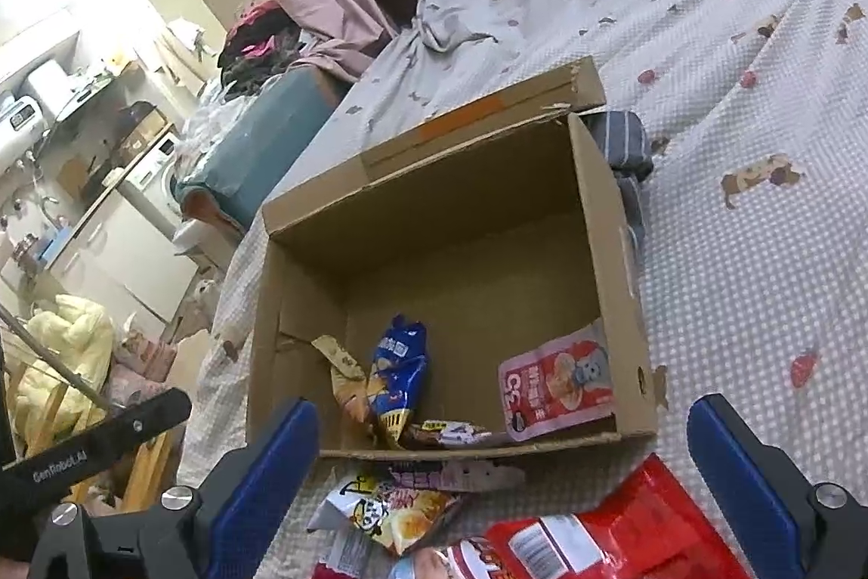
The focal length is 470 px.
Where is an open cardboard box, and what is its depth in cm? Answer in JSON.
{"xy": [446, 190], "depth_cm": 33.1}
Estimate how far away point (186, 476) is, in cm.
42.0
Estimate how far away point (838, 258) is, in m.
0.26
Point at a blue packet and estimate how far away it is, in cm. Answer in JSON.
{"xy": [397, 371], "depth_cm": 33.4}
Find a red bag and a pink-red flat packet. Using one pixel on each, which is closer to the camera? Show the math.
Red bag: pixel (624, 556), depth ≈ 17.5 cm
Pink-red flat packet: pixel (559, 379), depth ≈ 29.6 cm
Depths: 17.5 < 29.6
Closer: red bag
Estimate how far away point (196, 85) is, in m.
2.42
